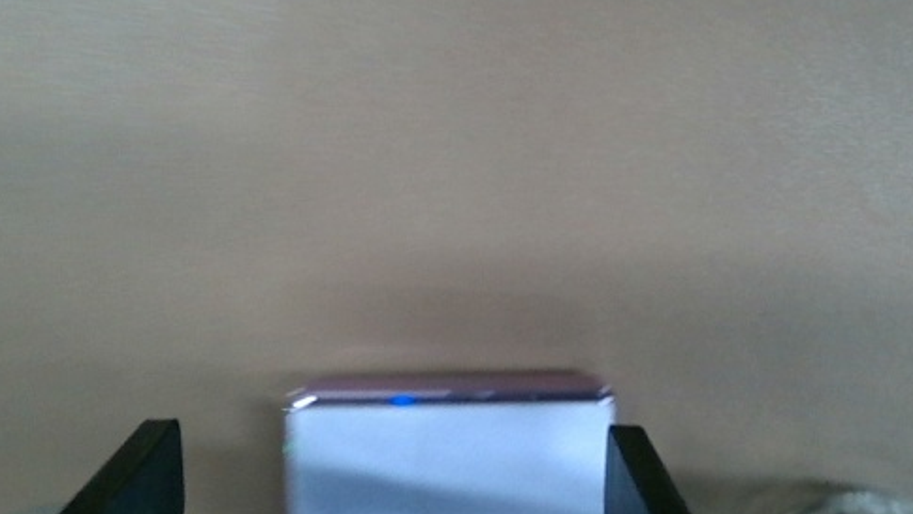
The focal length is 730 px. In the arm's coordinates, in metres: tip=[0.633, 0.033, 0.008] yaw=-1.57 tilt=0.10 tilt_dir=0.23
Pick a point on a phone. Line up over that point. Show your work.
Phone: pixel (448, 505)
Where the gripper would land: (405, 423)
Offset right in the picture ≈ 0.010 m
Offset up in the picture ≈ -0.020 m
Picture right, in the arm's axes = (cos(yaw), sin(yaw)) = (cos(-1.57), sin(-1.57)) = (0.001, -1.000)
Picture up, in the arm's axes = (-sin(yaw), cos(yaw)) = (1.000, 0.001)
Move = offset right × picture right + offset up × picture up = 0.010 × (0.001, -1.000) + (-0.020) × (1.000, 0.001) = (-0.020, -0.010) m
Goal = tip + move = (0.633, 0.033) + (-0.020, -0.010) = (0.613, 0.023) m
Distance to move = √((-0.020)² + (-0.010)²) = 0.022 m
Lined up to begin with (within 0.02 m)? 0.022 ≥ 0.02, so no
